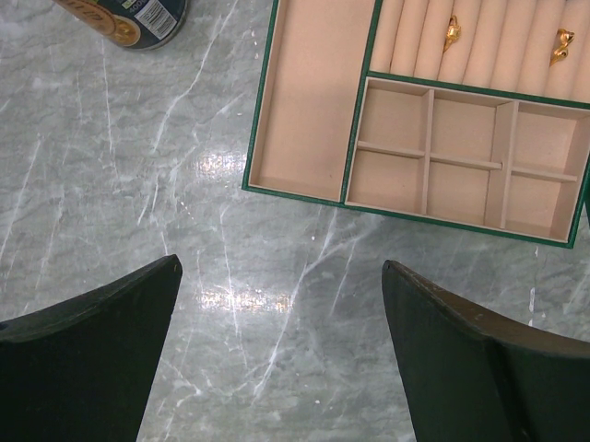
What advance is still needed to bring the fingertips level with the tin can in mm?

162 millimeters

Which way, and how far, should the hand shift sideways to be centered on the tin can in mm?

left by 96 millimeters

